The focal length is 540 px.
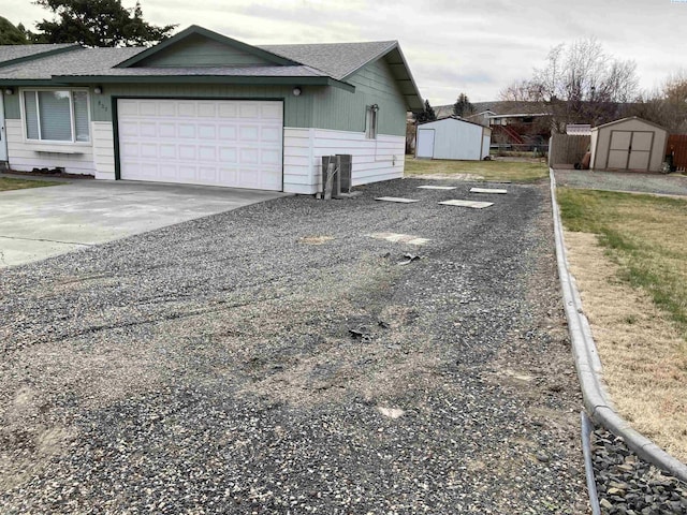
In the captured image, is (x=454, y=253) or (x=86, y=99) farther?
(x=86, y=99)

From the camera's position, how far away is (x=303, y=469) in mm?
2514

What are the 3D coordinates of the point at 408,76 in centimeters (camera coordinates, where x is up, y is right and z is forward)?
(609, 219, 1828)

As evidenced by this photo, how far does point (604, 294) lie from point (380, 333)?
246cm

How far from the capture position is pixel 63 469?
8.09ft

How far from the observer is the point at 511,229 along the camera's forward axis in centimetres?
939

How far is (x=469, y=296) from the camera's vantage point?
17.2 feet

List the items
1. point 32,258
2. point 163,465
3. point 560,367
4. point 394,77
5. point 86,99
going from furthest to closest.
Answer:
point 394,77, point 86,99, point 32,258, point 560,367, point 163,465

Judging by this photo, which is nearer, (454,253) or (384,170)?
(454,253)

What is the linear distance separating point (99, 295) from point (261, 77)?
326 inches

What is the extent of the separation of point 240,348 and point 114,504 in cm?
170

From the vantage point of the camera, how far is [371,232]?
855 cm

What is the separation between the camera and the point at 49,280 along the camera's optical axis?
5391 mm

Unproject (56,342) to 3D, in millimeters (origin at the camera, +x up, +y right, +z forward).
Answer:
(-606, -2040, 3857)

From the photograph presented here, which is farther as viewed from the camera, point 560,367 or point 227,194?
point 227,194

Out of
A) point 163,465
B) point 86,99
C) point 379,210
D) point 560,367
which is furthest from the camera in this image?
point 86,99

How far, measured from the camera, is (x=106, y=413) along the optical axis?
293 cm

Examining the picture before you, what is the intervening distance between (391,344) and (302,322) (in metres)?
0.80

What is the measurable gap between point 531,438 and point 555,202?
11.1 meters

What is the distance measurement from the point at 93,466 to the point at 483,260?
535cm

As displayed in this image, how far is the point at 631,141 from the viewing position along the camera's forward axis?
25578mm

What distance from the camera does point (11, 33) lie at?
104 ft

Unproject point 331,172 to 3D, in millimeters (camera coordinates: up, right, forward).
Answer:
(1981, -287, 12609)
